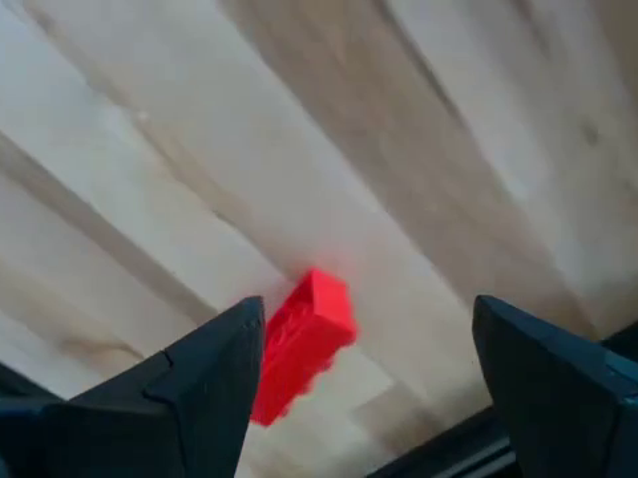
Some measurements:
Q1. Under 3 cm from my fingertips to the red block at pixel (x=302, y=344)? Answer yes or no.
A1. No

